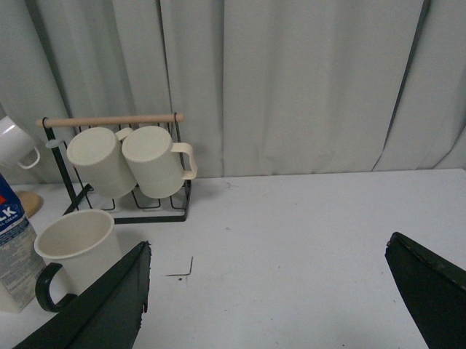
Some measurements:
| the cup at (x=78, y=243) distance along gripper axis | 0.230 m |
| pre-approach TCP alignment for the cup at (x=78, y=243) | left by 0.229 m; down by 0.216 m |
